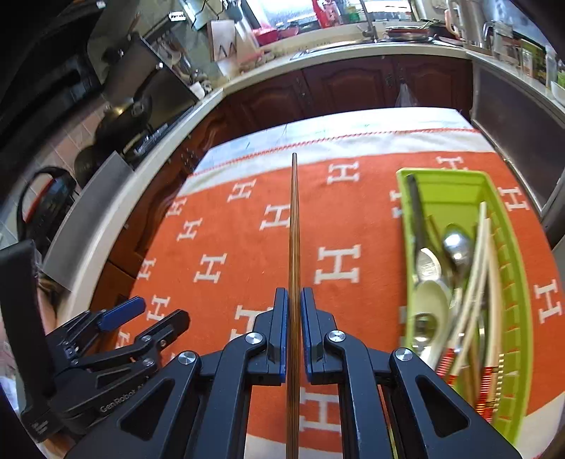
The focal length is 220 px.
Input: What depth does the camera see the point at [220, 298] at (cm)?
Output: 25.3 centimetres.
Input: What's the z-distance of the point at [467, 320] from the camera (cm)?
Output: 12.6 centimetres.
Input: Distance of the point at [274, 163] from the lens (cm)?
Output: 37.6 centimetres.
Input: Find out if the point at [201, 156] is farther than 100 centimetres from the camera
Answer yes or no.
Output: No.
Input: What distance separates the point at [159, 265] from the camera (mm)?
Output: 334 millimetres.
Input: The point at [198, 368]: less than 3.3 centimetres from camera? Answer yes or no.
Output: No.
